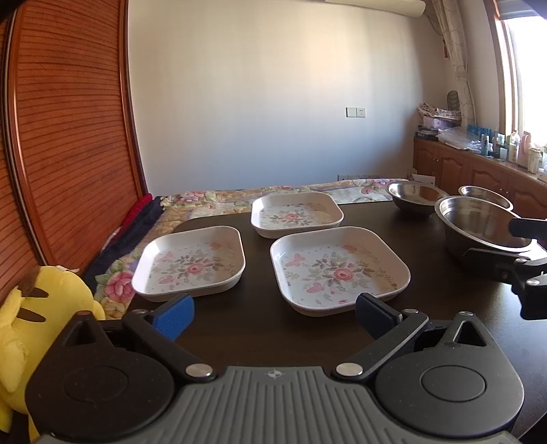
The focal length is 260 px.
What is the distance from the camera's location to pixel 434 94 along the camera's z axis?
5.863ft

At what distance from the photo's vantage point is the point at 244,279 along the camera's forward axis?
30.6cm

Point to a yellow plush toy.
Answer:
(37,310)

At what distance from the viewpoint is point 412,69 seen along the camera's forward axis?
1696 mm

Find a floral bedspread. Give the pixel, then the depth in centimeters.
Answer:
(212, 201), 132.2 centimeters

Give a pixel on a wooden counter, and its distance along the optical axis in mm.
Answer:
(478, 167), 1238 mm

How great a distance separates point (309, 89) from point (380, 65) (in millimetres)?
707

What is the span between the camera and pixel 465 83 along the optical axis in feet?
4.476

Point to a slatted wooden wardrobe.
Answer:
(64, 136)

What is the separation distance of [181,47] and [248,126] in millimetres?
961

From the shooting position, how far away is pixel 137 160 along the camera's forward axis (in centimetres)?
109.7

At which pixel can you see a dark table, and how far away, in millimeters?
[259,327], 236 millimeters

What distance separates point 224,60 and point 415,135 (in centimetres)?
180.8

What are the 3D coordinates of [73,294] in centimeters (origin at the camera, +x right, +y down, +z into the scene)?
(-47.0, 13.4, 44.0)

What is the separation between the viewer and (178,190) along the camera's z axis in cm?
216.4

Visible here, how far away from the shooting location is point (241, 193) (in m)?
1.427

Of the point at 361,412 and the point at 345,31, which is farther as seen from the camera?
the point at 345,31

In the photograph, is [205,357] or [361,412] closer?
[361,412]

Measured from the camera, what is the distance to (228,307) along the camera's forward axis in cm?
26.4

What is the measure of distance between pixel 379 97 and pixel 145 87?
2035 mm

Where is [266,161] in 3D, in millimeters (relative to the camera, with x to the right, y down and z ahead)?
(-79, -637, 2092)

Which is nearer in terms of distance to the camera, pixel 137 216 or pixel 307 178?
pixel 137 216
